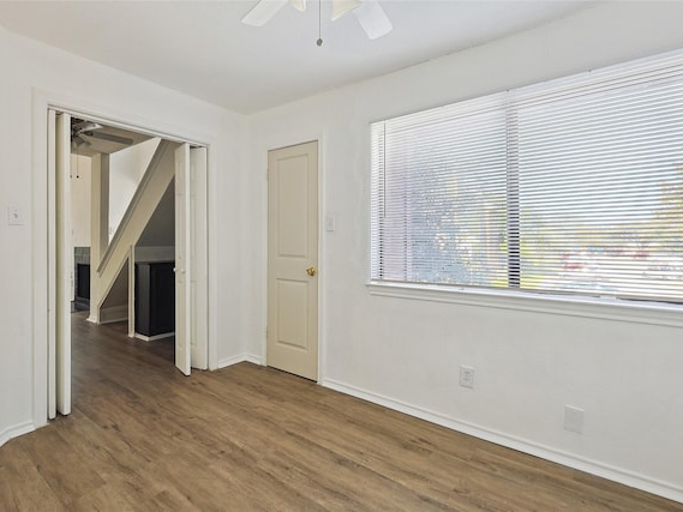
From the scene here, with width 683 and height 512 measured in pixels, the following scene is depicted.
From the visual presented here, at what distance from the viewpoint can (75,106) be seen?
8.00 feet

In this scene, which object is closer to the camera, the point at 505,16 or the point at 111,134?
the point at 505,16

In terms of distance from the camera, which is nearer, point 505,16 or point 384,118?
point 505,16

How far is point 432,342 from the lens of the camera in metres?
2.60

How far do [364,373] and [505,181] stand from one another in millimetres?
1695

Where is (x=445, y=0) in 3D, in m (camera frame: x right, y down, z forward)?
(0.52, -1.29, 1.95)

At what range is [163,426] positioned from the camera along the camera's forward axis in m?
2.40

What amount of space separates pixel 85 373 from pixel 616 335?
12.9 ft

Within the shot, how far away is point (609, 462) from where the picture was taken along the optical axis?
2.02 metres

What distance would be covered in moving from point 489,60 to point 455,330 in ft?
5.57

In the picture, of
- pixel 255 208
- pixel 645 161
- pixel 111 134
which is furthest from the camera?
pixel 111 134

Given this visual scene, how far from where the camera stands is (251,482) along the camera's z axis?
1877 mm

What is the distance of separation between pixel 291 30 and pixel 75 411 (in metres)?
2.86

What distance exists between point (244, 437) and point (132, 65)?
2.63 meters

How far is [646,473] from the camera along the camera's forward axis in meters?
1.93

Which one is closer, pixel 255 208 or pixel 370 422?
pixel 370 422

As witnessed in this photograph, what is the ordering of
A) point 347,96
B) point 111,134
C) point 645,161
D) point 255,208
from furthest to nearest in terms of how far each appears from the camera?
point 111,134 → point 255,208 → point 347,96 → point 645,161

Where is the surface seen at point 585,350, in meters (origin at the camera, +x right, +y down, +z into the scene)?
(1.29, 0.50, 2.08)

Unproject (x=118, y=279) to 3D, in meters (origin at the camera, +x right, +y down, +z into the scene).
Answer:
(-3.07, 0.33, 5.08)

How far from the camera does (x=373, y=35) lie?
69.9 inches

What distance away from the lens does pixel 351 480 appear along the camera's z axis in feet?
6.31

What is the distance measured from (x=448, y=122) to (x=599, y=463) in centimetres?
213

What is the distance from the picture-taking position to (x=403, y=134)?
9.06 feet
